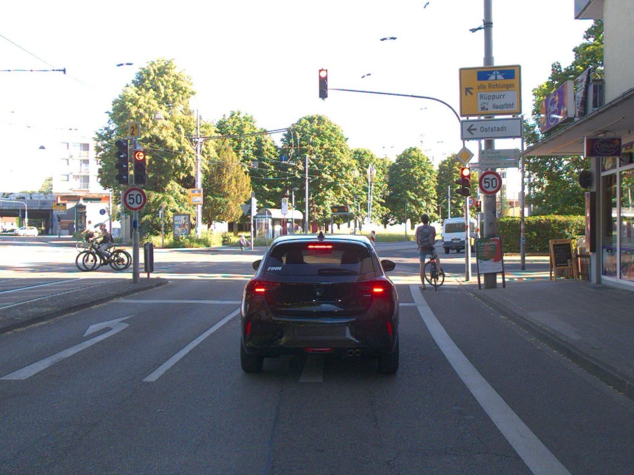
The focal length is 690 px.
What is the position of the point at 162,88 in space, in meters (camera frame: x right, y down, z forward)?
(-12.94, -11.99, 58.45)

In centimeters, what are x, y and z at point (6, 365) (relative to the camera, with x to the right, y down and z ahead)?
(-342, 135, 778)

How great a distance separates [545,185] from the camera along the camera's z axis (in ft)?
135

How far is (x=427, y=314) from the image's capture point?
41.1 ft

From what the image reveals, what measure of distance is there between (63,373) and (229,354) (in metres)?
2.01

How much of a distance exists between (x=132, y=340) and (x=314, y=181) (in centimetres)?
6571

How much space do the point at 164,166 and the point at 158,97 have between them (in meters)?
5.62

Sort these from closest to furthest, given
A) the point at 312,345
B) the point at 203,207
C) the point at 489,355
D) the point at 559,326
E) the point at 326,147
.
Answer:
the point at 312,345 < the point at 489,355 < the point at 559,326 < the point at 203,207 < the point at 326,147

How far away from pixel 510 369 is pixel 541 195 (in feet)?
118

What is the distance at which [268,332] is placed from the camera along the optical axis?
7009 mm

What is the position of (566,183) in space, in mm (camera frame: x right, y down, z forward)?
(14503, -3027, 39488)

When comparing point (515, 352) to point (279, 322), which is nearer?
point (279, 322)

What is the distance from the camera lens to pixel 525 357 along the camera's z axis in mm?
8241

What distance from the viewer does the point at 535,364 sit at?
7.81m

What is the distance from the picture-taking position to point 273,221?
62.3 m

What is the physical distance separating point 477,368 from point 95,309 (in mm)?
7900

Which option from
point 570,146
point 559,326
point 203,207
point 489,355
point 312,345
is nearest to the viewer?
point 312,345

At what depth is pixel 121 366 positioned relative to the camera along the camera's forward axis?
7802 millimetres

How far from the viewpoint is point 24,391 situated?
256 inches

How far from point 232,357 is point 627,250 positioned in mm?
10186

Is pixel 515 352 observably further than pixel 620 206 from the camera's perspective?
No

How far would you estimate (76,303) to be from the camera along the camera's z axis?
12.8 m

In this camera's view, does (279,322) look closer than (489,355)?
Yes
